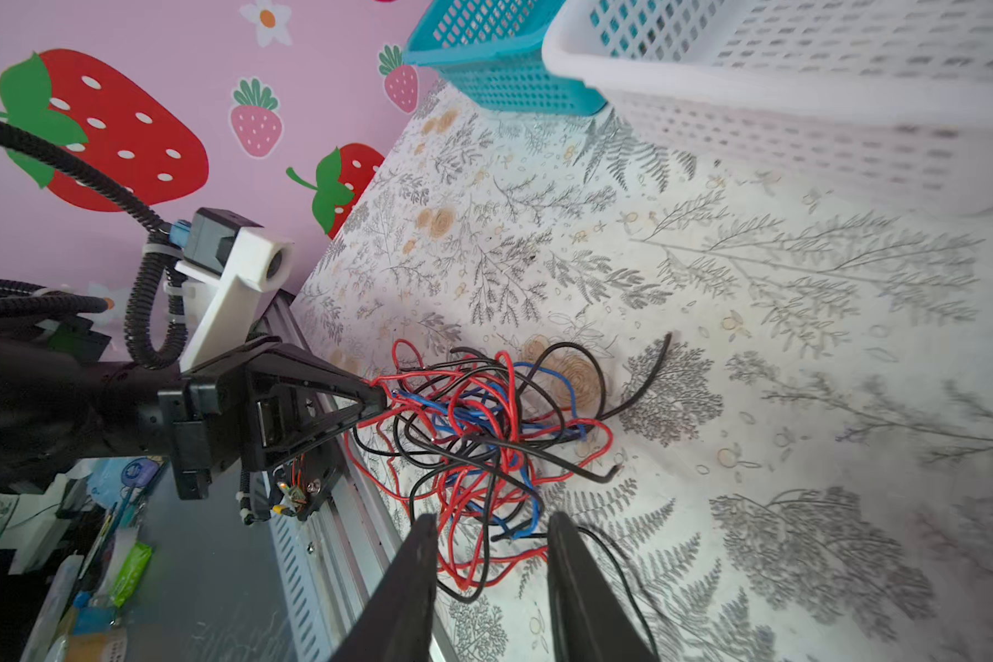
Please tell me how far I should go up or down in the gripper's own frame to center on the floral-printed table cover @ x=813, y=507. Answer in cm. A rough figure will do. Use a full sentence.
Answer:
The gripper's vertical error to the floral-printed table cover @ x=813, y=507, expressed in its own frame, is 6 cm down.
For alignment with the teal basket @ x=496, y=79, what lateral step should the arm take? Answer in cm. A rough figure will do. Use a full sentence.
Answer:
Taken left-right from the claw, the teal basket @ x=496, y=79 is located 1 cm to the right.
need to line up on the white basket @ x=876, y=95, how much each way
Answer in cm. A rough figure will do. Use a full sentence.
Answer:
To point right at the white basket @ x=876, y=95, I need to shift 13 cm to the right and 10 cm up.
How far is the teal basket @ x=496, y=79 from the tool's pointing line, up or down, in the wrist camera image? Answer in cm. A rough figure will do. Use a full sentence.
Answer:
The TCP, moving up or down in the tool frame to center on the teal basket @ x=496, y=79, needs to go 12 cm up.
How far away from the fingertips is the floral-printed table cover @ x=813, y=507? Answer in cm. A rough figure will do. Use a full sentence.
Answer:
Distance from the claw tips to the floral-printed table cover is estimated at 17 cm.
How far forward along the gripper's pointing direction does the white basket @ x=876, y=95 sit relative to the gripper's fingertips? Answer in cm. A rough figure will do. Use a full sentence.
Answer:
To be level with the white basket @ x=876, y=95, the gripper must still advance 8 cm.
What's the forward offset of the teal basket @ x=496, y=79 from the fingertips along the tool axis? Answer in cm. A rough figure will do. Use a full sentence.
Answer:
Projected onto the approach axis, the distance from the fingertips to the teal basket @ x=496, y=79 comes to 37 cm.
